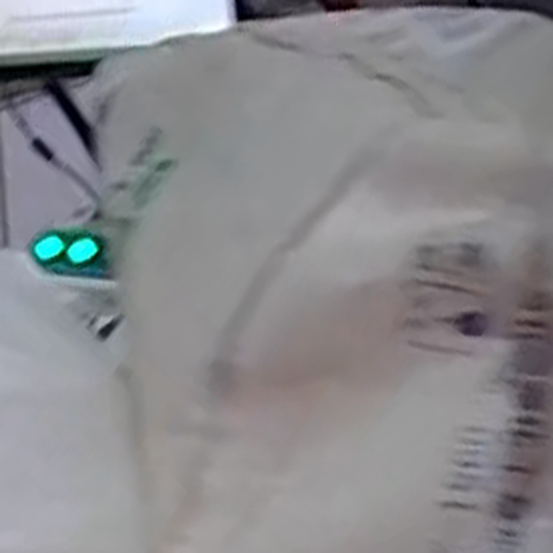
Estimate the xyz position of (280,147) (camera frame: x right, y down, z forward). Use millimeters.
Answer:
(2, -77, 790)

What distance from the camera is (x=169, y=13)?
134.7 cm

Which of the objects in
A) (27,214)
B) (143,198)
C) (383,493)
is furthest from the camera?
(27,214)

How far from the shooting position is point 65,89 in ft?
5.06

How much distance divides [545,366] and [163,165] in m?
0.38

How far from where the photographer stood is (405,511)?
2.037ft

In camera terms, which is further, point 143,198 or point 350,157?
point 143,198

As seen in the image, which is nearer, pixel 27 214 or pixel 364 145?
pixel 364 145

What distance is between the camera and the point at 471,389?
0.63m

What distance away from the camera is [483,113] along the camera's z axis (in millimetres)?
783

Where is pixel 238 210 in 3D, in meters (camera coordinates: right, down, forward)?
(-0.022, -0.039, 0.765)

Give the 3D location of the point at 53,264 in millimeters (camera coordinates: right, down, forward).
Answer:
(-259, -14, 1540)

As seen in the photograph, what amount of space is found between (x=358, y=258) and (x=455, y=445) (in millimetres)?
141

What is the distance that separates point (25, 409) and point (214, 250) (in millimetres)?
139

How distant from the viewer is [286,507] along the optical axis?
25.87 inches

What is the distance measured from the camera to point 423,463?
623mm

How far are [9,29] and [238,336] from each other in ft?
2.86

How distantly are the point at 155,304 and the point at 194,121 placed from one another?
0.17 m

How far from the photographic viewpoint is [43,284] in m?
1.47

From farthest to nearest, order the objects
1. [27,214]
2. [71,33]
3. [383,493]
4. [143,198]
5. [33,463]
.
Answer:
[27,214] → [71,33] → [143,198] → [33,463] → [383,493]

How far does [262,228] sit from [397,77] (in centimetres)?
16.2

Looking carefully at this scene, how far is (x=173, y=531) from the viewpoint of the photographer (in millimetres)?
689
